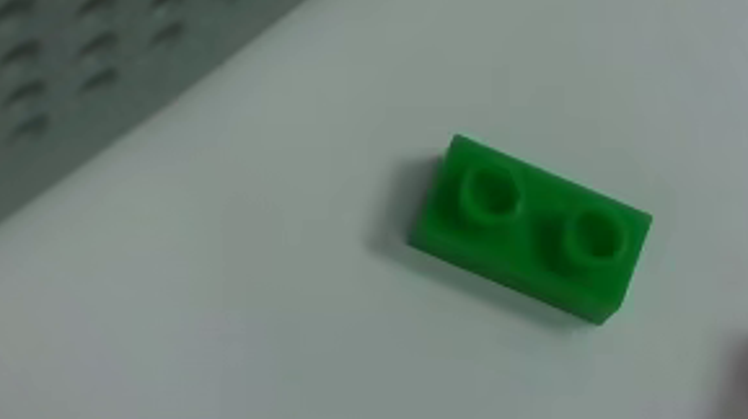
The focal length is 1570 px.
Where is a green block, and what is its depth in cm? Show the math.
Position in the image: (531, 226)
Edges: (431, 190), (632, 274)
Size in pixels = √((632 - 431)² + (274 - 190)²) = 218 px
Real size ≈ 3.1 cm
Depth = focal length · real size / size in pixels = 1570 · 3.1 / 218 = 22.3 cm
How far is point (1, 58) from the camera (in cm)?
16.7
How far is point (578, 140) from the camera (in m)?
0.241
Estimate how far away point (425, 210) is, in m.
0.225
